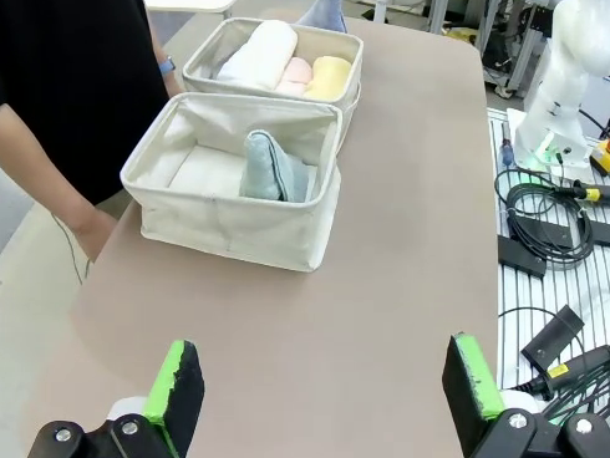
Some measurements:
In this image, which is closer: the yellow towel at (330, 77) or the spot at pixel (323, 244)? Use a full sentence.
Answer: Comparing the yellow towel at (330, 77) and the spot at pixel (323, 244), the smaller distance from the camera belongs to the spot at pixel (323, 244).
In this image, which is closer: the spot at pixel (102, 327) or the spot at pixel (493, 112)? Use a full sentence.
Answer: Comparing the spot at pixel (102, 327) and the spot at pixel (493, 112), the smaller distance from the camera belongs to the spot at pixel (102, 327).
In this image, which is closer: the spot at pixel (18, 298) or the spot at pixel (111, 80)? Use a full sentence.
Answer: Comparing the spot at pixel (18, 298) and the spot at pixel (111, 80), the smaller distance from the camera belongs to the spot at pixel (111, 80).
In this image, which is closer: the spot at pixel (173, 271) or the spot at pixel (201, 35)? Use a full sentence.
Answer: Comparing the spot at pixel (173, 271) and the spot at pixel (201, 35), the smaller distance from the camera belongs to the spot at pixel (173, 271).
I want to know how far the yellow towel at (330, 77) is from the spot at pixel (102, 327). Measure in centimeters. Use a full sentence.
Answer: Measured point to point, the yellow towel at (330, 77) and the spot at pixel (102, 327) are 56.2 cm apart.
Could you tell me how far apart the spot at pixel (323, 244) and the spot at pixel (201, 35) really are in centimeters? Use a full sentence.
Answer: Going straight from the spot at pixel (323, 244) to the spot at pixel (201, 35) covers 270.7 cm.
